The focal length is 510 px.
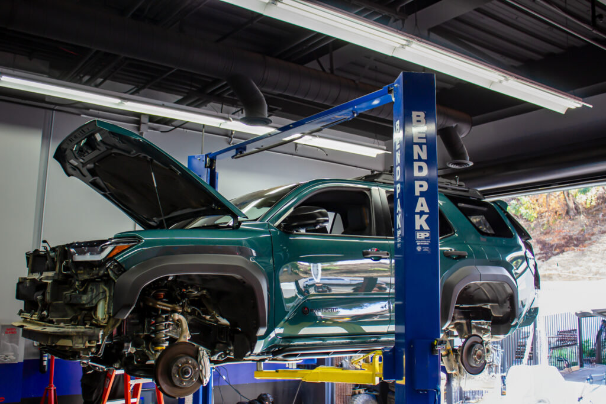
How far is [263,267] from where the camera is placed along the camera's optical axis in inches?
145

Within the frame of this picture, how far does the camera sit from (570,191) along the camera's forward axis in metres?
17.8

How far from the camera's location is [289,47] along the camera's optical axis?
7934 mm

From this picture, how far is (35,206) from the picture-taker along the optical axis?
7898 millimetres

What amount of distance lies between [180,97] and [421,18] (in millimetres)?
4825

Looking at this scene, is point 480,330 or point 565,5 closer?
point 480,330

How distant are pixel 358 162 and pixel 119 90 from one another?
5587 mm

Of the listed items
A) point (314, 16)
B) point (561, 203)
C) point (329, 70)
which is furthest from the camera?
point (561, 203)

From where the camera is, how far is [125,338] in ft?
11.3

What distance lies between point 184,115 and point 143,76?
2261 millimetres

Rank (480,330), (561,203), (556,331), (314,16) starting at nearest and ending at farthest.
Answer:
1. (314,16)
2. (480,330)
3. (556,331)
4. (561,203)

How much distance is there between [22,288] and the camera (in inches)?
150

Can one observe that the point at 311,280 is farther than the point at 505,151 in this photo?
No

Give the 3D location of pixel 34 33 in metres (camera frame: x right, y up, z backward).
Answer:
(-2.91, 1.83, -5.57)

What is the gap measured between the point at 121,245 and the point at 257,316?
105 cm

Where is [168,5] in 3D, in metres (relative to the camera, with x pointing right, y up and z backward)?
(-1.78, 2.61, -6.81)

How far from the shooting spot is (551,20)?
257 inches

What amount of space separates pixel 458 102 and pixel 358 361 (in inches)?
251

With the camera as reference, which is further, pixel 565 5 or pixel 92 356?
pixel 565 5

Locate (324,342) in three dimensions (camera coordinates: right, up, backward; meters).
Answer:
(0.16, -1.08, -3.97)

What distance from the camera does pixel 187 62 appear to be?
21.2 feet

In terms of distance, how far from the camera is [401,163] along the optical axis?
3391mm

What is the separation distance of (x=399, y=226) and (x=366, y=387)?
675 cm
